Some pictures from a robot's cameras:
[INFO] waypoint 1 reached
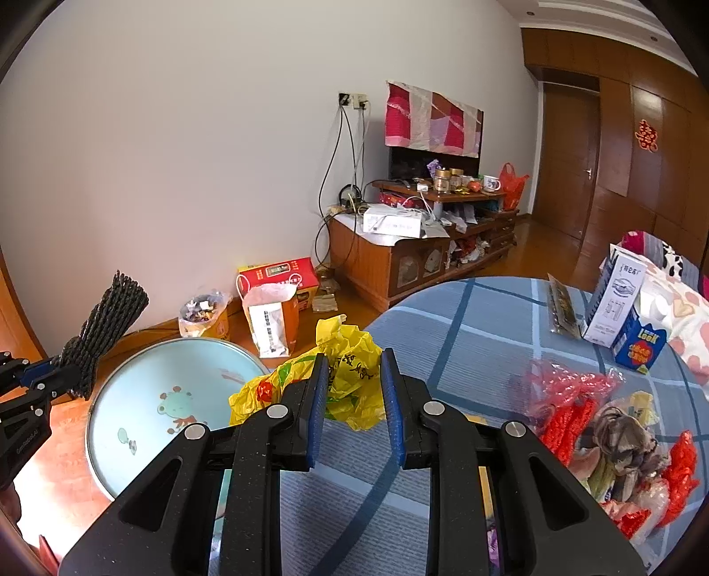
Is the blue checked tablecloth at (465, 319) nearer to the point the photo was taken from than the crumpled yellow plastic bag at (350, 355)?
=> No
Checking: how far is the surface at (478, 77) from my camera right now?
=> Depth: 64.2 in.
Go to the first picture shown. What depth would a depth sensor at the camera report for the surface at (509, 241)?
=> It's roughly 77.7 in from the lens.
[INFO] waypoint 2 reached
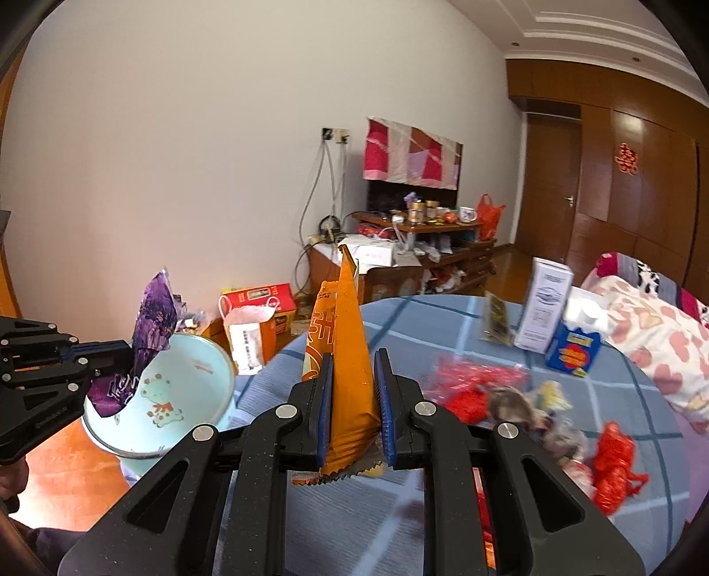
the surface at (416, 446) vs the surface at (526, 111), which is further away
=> The surface at (526, 111) lies farther out.
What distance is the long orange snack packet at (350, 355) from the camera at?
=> Estimated at 4.5 in.
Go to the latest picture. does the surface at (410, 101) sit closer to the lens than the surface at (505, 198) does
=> Yes
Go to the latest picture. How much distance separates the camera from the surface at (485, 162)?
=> It's 97.6 in away.
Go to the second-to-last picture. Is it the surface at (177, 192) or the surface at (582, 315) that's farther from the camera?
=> The more distant is the surface at (177, 192).
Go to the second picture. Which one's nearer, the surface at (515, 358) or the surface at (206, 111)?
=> The surface at (515, 358) sits closer.
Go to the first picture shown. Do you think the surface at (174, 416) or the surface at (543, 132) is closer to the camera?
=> Pretty sure it's the surface at (174, 416).
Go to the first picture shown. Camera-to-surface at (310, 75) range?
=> Depth: 40.6 in.
